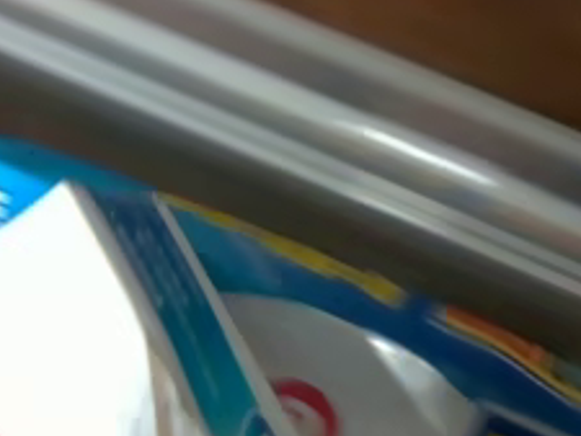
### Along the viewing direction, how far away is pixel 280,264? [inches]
Close to 4.8 inches.

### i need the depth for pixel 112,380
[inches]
3.9 inches.

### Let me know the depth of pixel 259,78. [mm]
It's 160 millimetres away.

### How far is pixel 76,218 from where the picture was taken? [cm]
Maybe 10.5 centimetres.

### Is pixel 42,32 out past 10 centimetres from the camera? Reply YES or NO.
YES

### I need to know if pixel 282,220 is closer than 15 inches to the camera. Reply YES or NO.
YES

